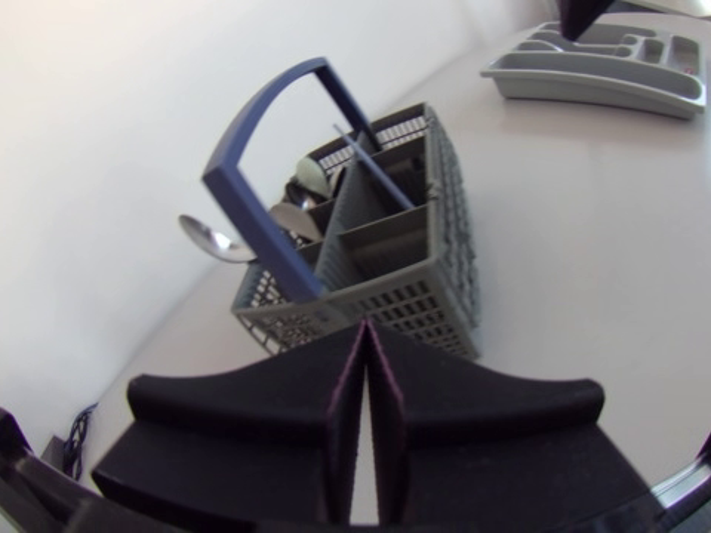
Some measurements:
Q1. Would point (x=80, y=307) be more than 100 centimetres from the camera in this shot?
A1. No

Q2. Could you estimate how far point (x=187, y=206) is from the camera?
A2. Maybe 55.0 centimetres.

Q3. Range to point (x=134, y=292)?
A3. Its depth is about 53.7 centimetres.

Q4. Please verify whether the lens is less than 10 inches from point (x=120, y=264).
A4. No

